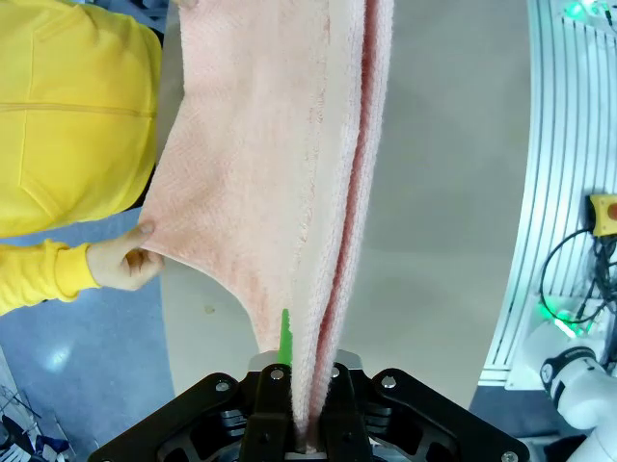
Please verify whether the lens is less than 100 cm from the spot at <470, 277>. Yes.
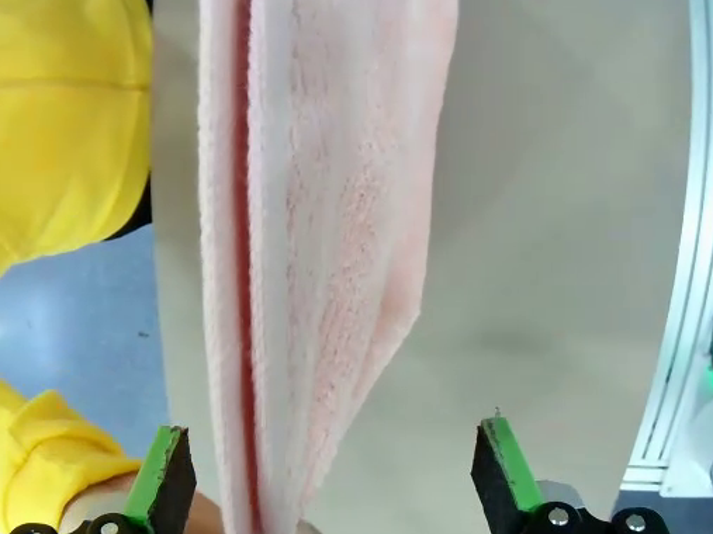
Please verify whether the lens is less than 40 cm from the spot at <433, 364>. No.
